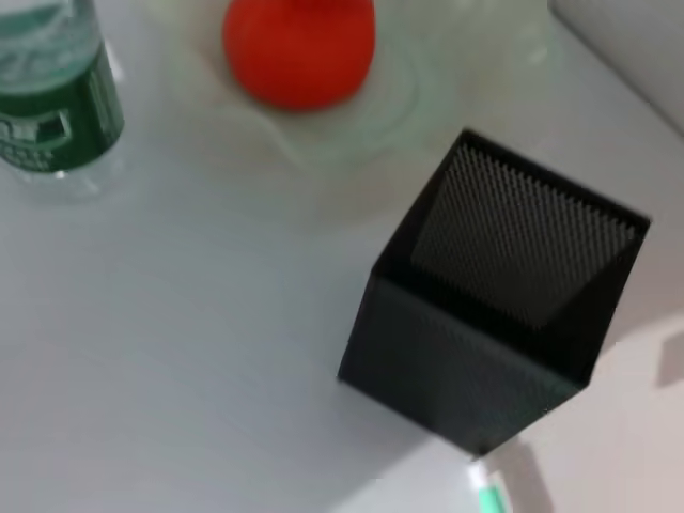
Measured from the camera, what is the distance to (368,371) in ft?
0.868

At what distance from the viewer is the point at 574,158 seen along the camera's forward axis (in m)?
0.386

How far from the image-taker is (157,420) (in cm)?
27.6

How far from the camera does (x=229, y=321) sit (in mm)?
304

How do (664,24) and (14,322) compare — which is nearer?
(14,322)

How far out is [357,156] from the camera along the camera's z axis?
0.366 m

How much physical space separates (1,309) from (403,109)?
239 mm

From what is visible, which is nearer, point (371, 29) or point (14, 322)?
point (14, 322)

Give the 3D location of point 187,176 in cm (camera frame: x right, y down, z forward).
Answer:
(-8.6, -4.3, 34.6)

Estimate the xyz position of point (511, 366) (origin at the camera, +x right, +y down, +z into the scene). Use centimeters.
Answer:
(5.0, 3.3, 20.0)

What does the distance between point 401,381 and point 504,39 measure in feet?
0.809

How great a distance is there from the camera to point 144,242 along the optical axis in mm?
321

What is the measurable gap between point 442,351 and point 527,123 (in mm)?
225

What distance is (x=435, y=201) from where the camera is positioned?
262mm

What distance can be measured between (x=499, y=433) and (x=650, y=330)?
0.424 feet

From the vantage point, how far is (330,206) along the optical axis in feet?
1.138

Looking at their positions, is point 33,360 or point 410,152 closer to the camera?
point 33,360
